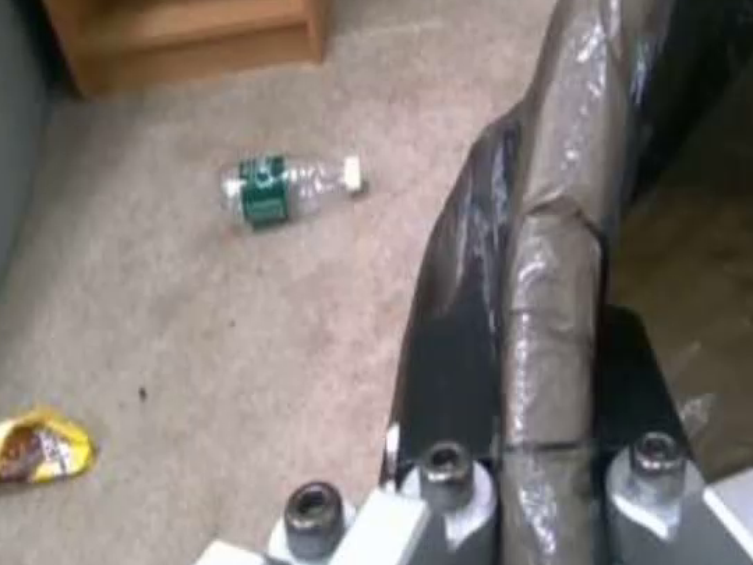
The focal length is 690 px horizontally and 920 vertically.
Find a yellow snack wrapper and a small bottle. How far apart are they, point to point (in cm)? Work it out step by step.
Yellow snack wrapper: pixel (39, 447), depth ≈ 67.2 cm
Small bottle: pixel (268, 189), depth ≈ 83.3 cm
Difference in the image plane ≈ 27.3 cm
Depth difference = 83.3 - 67.2 = 16.1 cm
Distance = √(difference in the image plane² + depth difference²) = √(27.3² + 16.1²) = 31.7 cm
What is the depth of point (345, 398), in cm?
70.2
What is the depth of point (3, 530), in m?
0.65
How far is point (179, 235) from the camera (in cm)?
87.6
